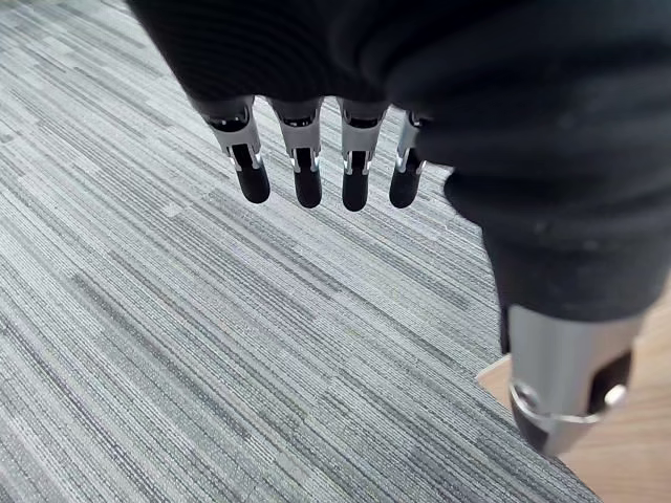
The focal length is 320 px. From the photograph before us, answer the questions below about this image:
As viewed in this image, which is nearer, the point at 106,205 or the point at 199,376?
the point at 199,376

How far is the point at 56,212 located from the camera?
0.646 metres

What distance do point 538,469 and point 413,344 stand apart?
248mm

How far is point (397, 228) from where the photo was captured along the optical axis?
719mm

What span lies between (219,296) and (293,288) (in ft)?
0.433

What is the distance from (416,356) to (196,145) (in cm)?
72.9

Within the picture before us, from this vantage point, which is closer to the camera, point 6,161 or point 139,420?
point 139,420

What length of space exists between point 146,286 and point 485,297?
2.110 feet

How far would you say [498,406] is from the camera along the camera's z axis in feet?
1.695

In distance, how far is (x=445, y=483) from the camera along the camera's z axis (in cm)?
45.0

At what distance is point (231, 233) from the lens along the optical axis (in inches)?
26.16

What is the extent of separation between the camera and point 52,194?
2.209 ft

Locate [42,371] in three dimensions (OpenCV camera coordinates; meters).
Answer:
(-0.456, 0.167, 0.476)

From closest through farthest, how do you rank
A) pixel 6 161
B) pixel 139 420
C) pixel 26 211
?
pixel 139 420 → pixel 26 211 → pixel 6 161

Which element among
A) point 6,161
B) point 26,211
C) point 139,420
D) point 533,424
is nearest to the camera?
point 533,424

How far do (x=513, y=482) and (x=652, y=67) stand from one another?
0.583 meters

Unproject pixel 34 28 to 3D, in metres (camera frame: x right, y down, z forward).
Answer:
(-1.070, -0.797, 1.065)

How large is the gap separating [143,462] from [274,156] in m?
0.672

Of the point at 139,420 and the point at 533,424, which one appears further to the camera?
the point at 139,420

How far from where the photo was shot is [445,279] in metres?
0.654

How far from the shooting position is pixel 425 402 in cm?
51.0

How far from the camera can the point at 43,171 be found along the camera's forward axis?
707mm

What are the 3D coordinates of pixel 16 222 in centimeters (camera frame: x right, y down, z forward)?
(-64.6, -7.5, 62.1)
